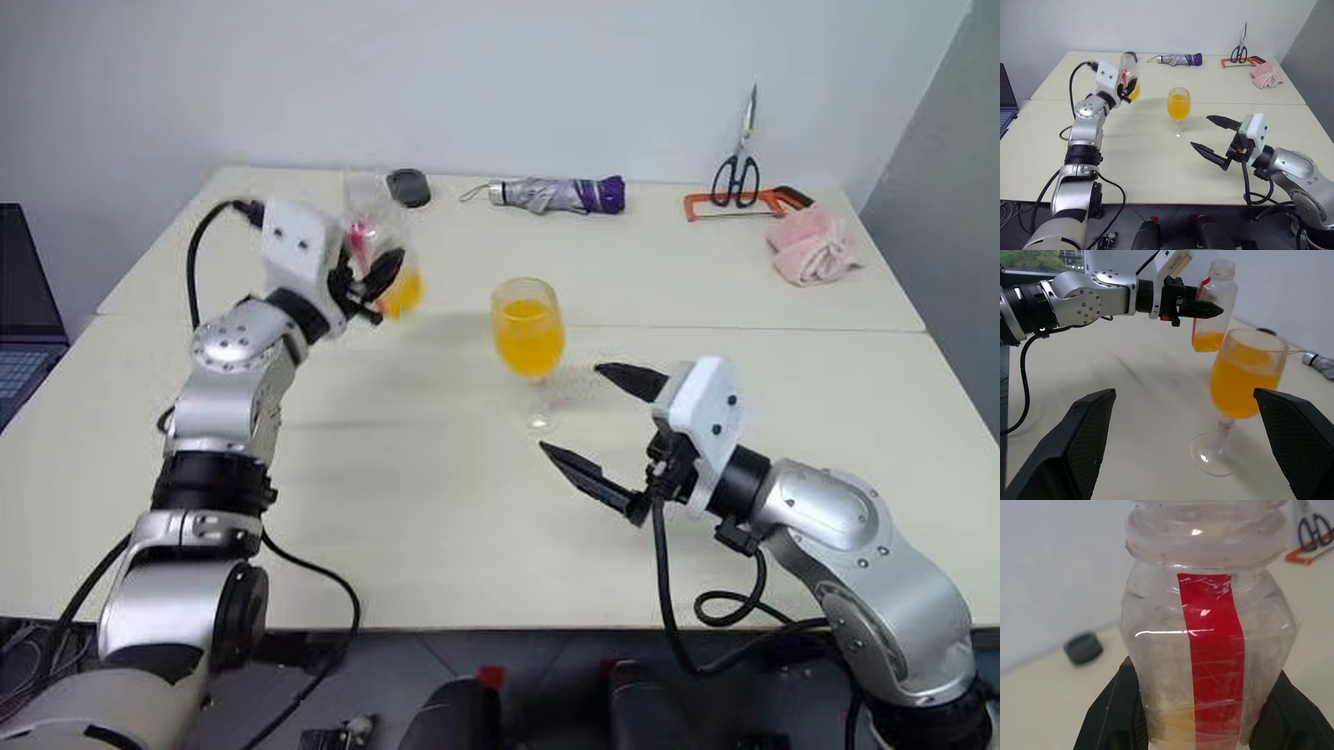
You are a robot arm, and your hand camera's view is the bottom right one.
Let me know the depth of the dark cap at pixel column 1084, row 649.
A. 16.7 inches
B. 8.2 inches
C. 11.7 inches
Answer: A. 16.7 inches
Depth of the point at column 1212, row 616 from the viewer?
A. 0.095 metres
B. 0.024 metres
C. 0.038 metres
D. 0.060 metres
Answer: D. 0.060 metres
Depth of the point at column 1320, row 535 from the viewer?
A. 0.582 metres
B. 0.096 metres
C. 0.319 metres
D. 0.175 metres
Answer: A. 0.582 metres
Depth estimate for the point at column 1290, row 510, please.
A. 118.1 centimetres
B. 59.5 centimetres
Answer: B. 59.5 centimetres
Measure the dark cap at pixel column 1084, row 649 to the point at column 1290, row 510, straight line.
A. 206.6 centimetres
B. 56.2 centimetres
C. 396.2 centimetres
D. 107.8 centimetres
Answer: B. 56.2 centimetres
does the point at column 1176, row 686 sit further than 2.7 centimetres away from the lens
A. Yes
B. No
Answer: A. Yes
